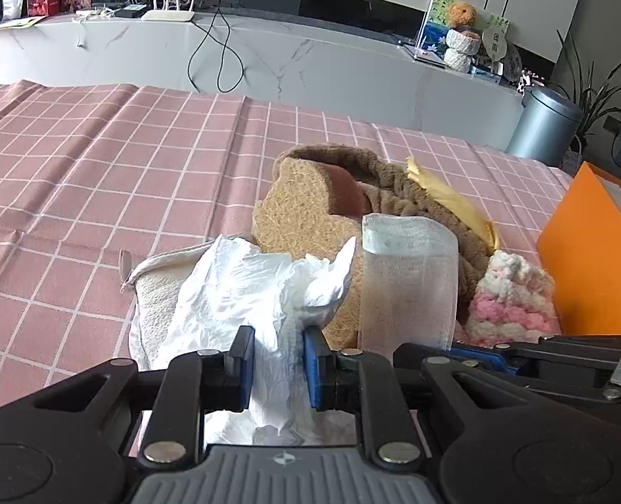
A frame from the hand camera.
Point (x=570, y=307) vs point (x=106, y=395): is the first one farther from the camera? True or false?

true

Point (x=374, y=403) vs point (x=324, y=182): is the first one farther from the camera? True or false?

false

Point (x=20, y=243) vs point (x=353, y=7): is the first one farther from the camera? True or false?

false

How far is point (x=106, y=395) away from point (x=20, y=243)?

10.8 inches

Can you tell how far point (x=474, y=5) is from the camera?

55.3 inches

